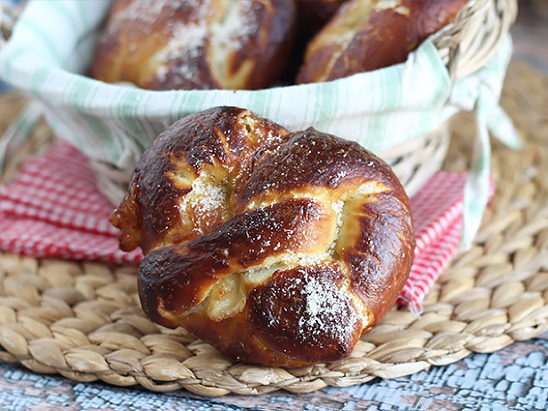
What's the minimum gripper opening that fits around the pretzel knot at (266, 236) (centimetres)? Answer: around 11.0cm
What's the distance to the pretzel knot at (266, 236) from the camera position (centimetres)? Answer: around 38.3cm
